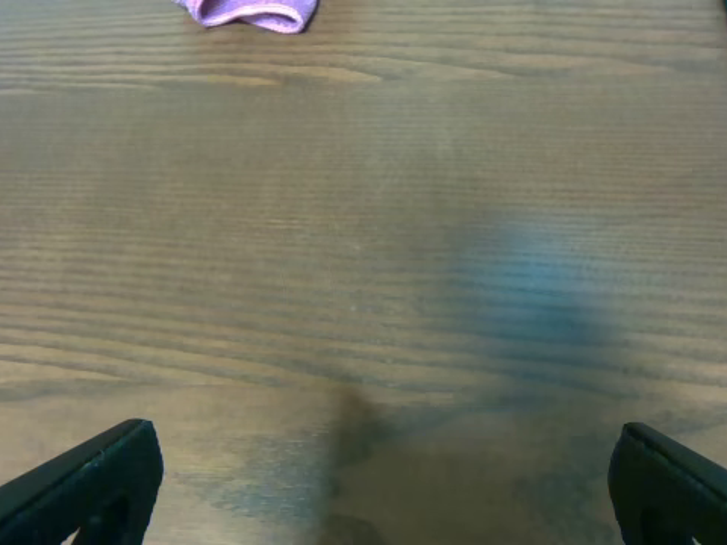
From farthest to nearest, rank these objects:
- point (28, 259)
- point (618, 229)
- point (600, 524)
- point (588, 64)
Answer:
1. point (588, 64)
2. point (28, 259)
3. point (618, 229)
4. point (600, 524)

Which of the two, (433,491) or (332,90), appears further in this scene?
(332,90)

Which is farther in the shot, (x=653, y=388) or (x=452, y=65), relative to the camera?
(x=452, y=65)

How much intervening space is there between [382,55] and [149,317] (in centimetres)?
19.7

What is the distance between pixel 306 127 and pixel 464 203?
98 mm

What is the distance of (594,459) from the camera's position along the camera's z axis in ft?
0.551

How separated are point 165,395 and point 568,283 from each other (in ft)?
0.560

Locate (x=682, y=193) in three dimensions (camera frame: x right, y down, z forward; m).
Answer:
(0.146, -0.037, 0.219)

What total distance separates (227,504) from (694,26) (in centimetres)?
34.4

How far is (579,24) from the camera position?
287mm

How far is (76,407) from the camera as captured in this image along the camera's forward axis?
7.90 inches

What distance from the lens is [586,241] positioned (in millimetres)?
212

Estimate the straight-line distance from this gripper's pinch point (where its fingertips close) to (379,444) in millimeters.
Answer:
89

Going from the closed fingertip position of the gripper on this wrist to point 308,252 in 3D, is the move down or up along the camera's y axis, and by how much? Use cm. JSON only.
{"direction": "up", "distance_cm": 4.3}

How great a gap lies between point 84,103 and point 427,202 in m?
0.220

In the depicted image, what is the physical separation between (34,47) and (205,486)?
322 mm

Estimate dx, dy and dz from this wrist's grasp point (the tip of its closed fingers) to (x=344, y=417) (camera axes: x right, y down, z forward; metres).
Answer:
(-0.009, 0.021, 0.091)

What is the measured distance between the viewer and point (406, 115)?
0.263 m

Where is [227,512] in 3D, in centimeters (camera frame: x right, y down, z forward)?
(-4.8, 8.4, 17.4)

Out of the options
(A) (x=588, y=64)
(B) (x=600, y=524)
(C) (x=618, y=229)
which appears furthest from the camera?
(A) (x=588, y=64)

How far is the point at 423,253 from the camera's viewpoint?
0.219 m

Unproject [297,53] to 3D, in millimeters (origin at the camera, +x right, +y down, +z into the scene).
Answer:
(-40, -134, 301)

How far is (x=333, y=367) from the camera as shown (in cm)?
19.6

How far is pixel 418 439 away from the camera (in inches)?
7.02

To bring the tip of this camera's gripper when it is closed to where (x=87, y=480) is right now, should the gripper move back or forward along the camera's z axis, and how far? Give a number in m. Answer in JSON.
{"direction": "back", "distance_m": 0.020}

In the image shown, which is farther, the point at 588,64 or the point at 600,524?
the point at 588,64

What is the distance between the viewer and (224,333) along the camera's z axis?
21.0 cm
